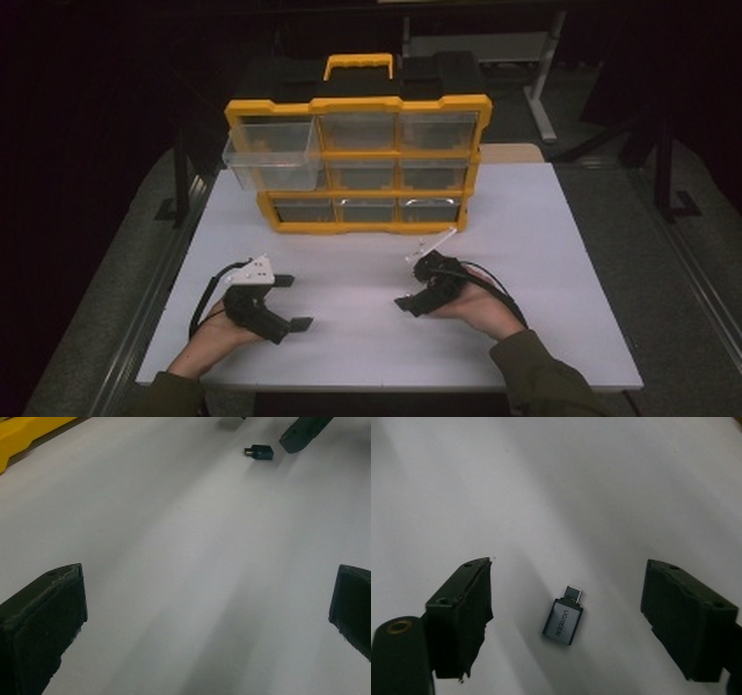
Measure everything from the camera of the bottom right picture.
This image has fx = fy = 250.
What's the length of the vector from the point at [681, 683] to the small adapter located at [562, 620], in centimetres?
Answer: Looks like 5.9 cm.
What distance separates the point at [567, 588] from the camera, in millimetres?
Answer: About 126 mm from the camera.
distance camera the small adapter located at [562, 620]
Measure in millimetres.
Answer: It's roughly 119 mm from the lens.
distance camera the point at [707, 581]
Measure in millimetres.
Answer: It's 131 mm away.
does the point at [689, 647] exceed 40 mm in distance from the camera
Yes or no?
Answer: Yes.
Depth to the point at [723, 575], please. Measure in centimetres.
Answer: Maybe 13.2 cm.
